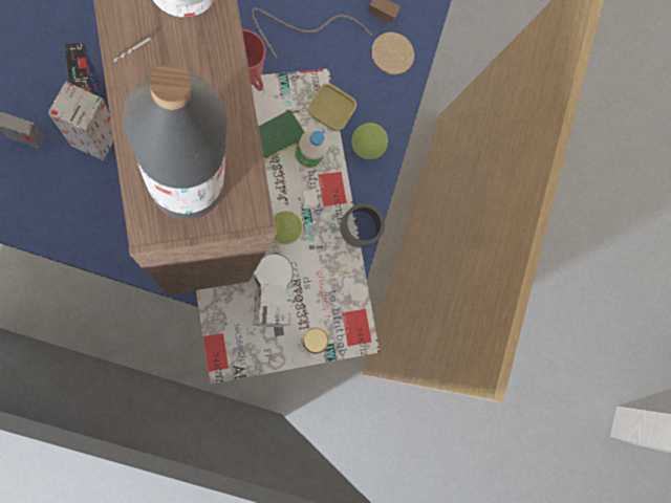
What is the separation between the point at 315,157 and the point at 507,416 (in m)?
1.39

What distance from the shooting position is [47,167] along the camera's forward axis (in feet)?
4.46

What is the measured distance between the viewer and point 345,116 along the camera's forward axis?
1.50 m

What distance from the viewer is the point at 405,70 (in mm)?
1541

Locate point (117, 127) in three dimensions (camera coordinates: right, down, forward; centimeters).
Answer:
(-26.3, -15.0, 77.7)

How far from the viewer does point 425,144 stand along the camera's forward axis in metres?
2.39

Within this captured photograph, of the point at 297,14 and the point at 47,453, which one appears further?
the point at 47,453

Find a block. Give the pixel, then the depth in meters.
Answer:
(309, 199), 1.422 meters

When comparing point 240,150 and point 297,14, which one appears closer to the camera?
point 240,150

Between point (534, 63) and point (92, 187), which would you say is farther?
point (534, 63)

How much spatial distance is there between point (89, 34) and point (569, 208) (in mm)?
1808

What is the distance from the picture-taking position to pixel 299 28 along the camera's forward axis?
1.50m

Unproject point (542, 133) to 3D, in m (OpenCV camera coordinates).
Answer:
(0.444, -0.253, 1.377)

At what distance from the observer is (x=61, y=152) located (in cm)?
136.9

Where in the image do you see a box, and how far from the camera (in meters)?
(273, 306), 1.209 meters

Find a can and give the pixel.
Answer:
(311, 341)

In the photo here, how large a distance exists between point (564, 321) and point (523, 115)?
1.12 metres

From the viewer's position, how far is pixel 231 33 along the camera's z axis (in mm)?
820

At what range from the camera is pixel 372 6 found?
1521 millimetres

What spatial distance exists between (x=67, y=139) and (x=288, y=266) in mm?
529
